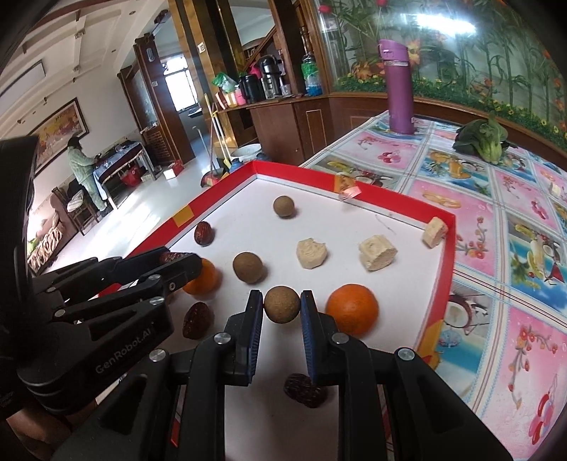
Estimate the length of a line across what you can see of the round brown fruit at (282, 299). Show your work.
Actual span ≈ 2.0 cm
Opposite edges: (282, 285), (282, 323)
Span in the image = 323 − 285 = 38 px
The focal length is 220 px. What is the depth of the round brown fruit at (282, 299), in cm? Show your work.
Depth = focal length × actual span ÷ span in the image = 220 × 2.0 ÷ 38 = 11.6 cm
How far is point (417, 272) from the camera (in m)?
0.154
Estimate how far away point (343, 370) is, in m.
0.064
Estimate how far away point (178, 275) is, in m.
0.127
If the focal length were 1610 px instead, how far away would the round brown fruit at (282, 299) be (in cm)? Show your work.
Depth = focal length × actual span ÷ span in the image = 1610 × 2.0 ÷ 38 = 84.7 cm
